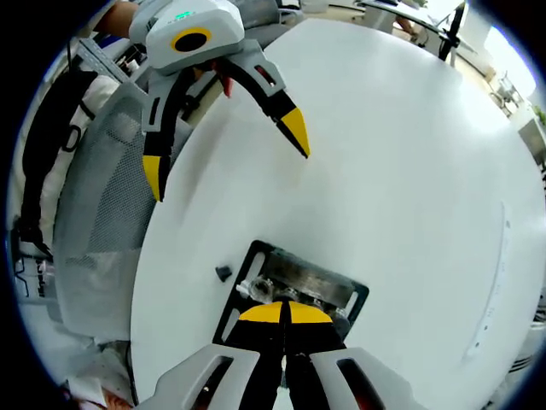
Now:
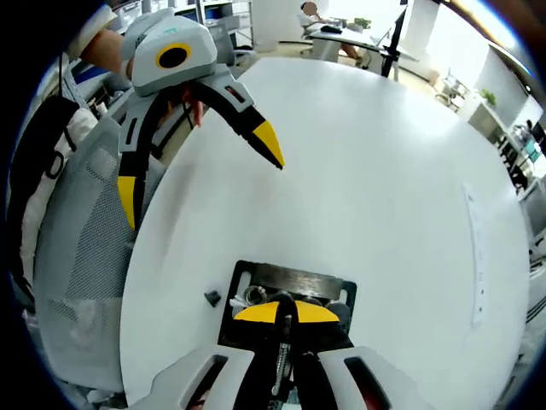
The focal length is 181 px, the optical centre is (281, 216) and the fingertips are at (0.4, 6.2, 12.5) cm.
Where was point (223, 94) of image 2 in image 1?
[252, 74]
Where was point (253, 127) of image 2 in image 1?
[282, 114]
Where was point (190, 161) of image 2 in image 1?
[218, 125]
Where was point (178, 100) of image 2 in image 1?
[208, 68]
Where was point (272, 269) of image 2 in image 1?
[285, 263]
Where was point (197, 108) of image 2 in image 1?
[227, 81]
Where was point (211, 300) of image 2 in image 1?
[221, 275]
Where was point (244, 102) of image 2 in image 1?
[274, 85]
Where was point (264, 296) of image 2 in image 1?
[270, 291]
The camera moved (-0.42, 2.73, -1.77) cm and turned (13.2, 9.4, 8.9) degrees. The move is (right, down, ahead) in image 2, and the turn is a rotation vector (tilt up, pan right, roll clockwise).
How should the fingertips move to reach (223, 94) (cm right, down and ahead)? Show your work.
In image 1: (252, 74)
Lens distortion: too large to triangulate
Depth by eye: about 13.6 cm
Right of the camera: about -5.5 cm
Down from the camera: about -11.5 cm
From the fingertips = (right, down, depth) - fingertips = (-5.5, -11.5, 13.6) - (0.4, 6.2, 12.5) = (-5.9, -17.7, 1.1) cm
Between the fingers? no
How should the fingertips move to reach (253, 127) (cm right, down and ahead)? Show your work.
In image 1: (282, 114)
Lens distortion: too large to triangulate
Depth by eye: about 15.7 cm
Right of the camera: about -2.7 cm
Down from the camera: about -8.5 cm
From the fingertips = (right, down, depth) - fingertips = (-2.7, -8.5, 15.7) - (0.4, 6.2, 12.5) = (-3.1, -14.7, 3.2) cm
Between the fingers? no
